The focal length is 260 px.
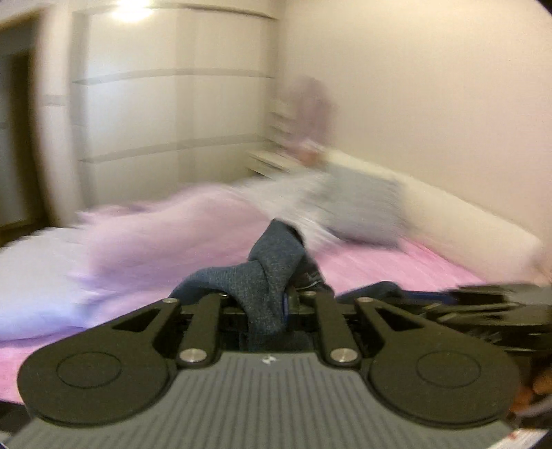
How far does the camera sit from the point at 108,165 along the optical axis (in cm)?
161.5

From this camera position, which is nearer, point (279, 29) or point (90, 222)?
point (90, 222)

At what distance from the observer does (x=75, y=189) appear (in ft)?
4.977

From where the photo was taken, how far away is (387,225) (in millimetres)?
1062

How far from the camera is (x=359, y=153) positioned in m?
1.588

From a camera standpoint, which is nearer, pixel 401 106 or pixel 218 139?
pixel 401 106

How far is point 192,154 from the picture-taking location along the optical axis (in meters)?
1.936

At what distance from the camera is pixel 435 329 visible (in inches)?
2.54

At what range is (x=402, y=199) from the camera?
3.800ft

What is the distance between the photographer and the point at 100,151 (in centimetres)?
154.4

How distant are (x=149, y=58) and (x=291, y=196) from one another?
147.5 cm

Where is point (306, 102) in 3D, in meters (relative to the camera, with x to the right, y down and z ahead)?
(0.288, -0.969, 1.861)

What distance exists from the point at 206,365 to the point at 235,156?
7.138 ft

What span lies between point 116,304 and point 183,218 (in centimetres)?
33.8

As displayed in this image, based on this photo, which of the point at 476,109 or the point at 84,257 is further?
the point at 476,109

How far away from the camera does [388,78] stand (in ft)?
4.106

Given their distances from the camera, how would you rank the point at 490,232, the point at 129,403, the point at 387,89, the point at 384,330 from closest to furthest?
1. the point at 129,403
2. the point at 384,330
3. the point at 490,232
4. the point at 387,89

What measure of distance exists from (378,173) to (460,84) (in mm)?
748

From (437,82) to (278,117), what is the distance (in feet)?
4.663

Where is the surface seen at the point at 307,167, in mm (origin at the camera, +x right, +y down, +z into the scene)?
(273, -419, 1831)

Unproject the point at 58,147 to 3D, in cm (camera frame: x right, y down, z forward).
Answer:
(-152.9, -55.8, 132.5)

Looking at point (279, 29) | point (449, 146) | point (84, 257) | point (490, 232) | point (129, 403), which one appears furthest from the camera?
point (279, 29)

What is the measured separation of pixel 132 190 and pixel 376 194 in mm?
1707
